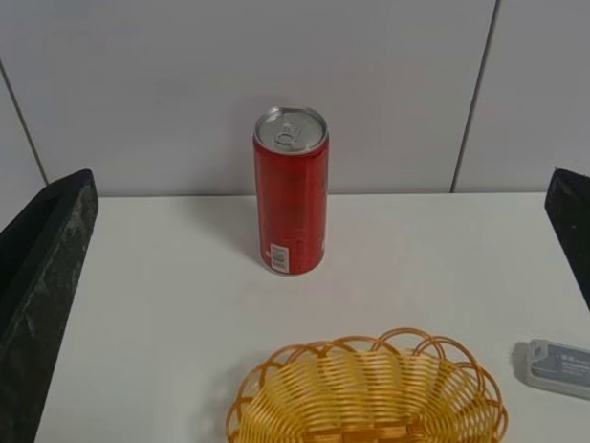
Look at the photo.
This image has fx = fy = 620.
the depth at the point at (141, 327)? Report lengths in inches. 20.1 in.
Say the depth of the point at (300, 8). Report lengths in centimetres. 46.7 cm.
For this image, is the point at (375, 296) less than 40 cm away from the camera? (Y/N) N.
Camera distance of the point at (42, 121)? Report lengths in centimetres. 54.8 cm.
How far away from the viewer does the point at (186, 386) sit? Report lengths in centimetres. 47.5 cm.
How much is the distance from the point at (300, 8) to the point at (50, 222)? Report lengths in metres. 0.403 m.
